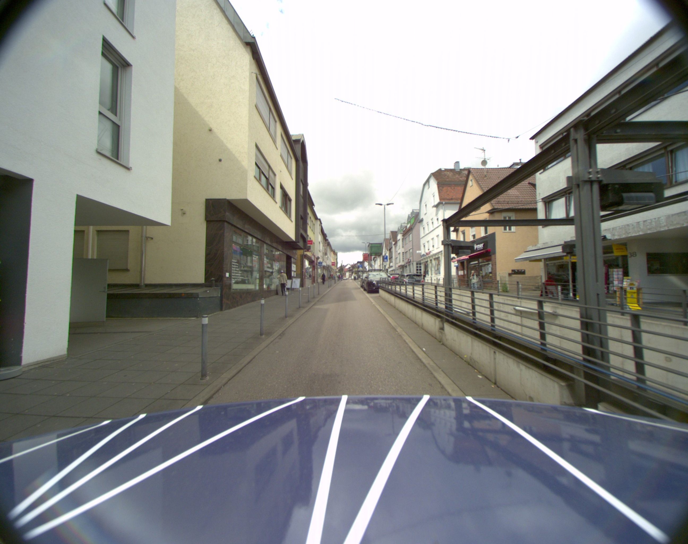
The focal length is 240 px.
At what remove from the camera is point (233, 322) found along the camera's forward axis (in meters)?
8.06

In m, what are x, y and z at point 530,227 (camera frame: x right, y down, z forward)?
(3.77, -0.96, 4.92)

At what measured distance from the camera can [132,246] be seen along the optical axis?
9.36 metres

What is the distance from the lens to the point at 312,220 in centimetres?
3202

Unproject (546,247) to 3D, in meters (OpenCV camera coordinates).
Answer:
(11.42, -1.55, 13.69)

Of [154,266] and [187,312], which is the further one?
[154,266]

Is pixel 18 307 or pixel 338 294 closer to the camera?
pixel 18 307

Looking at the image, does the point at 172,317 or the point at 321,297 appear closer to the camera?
the point at 172,317

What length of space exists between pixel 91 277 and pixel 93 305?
0.77m

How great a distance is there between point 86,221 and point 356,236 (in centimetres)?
4242

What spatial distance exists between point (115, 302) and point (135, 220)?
4.08m

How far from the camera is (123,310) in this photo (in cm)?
786

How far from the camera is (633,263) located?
1026 centimetres

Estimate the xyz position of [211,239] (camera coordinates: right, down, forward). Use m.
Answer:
(-5.18, -1.34, 9.36)

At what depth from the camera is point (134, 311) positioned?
7842mm

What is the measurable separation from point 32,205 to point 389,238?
233 feet

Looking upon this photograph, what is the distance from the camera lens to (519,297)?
285 inches

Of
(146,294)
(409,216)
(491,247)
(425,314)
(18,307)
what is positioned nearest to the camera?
(18,307)

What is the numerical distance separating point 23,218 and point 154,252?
6224 millimetres

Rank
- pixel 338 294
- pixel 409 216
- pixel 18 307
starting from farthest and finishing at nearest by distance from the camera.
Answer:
pixel 409 216 → pixel 338 294 → pixel 18 307

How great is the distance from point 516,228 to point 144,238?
12033mm

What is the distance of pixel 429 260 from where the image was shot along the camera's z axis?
36.2 metres

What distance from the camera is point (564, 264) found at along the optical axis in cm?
1376
